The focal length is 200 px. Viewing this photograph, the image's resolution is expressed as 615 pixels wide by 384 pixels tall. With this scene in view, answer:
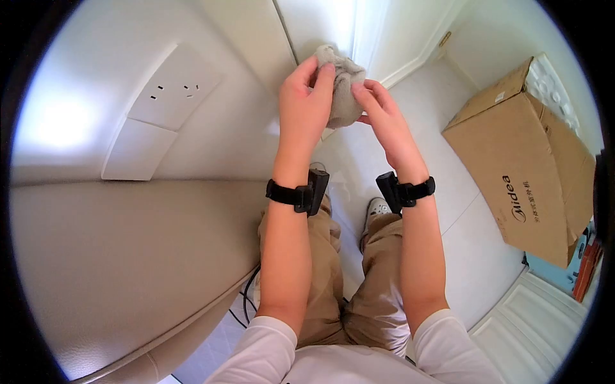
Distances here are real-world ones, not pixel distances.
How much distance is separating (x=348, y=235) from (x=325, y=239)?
0.53 m

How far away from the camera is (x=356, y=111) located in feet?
0.86

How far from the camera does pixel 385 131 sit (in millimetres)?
240

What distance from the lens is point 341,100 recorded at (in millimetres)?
242

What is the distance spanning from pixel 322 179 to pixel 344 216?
69.8 cm

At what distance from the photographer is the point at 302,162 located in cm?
24.1

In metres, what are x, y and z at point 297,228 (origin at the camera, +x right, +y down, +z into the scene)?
(-0.015, 0.042, 0.275)

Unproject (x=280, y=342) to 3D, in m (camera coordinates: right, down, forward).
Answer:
(-0.040, 0.206, 0.224)

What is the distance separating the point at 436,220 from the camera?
26.1 centimetres

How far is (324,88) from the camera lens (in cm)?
20.9

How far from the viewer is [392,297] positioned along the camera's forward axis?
13.09 inches

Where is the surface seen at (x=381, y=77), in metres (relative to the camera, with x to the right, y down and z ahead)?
(0.266, -0.441, 0.583)

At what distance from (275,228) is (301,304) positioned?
13.5 centimetres

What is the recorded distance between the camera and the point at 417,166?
241mm

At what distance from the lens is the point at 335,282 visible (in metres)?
0.41
